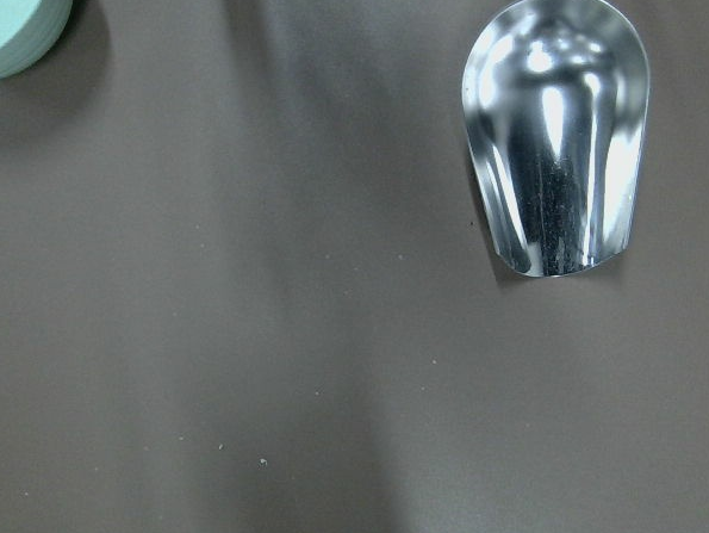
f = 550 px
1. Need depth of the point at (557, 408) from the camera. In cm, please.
about 30.7cm
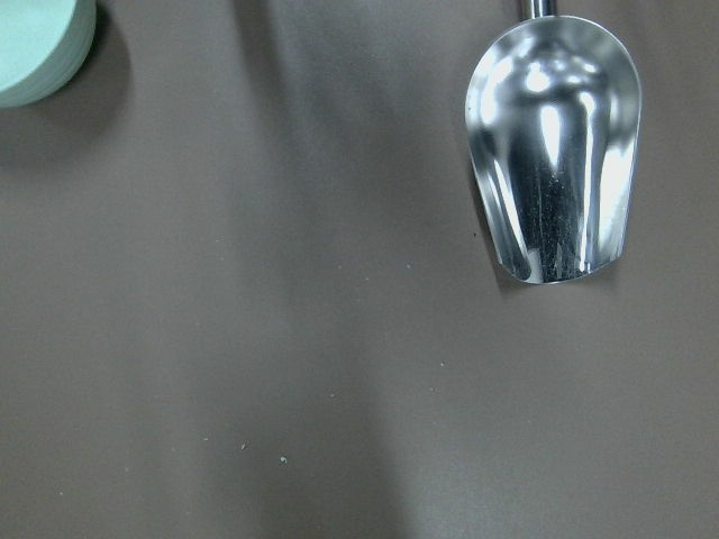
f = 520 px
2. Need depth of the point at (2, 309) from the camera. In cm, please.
about 34.7cm
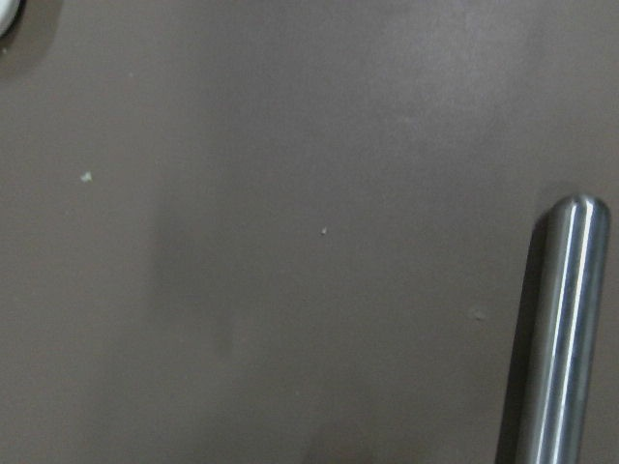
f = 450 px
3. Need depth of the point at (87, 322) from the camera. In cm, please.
about 22.3cm
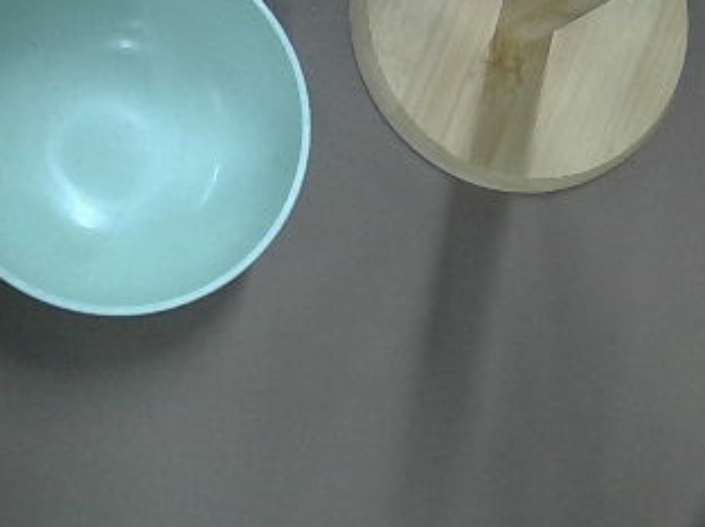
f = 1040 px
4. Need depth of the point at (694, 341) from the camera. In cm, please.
about 46.4cm
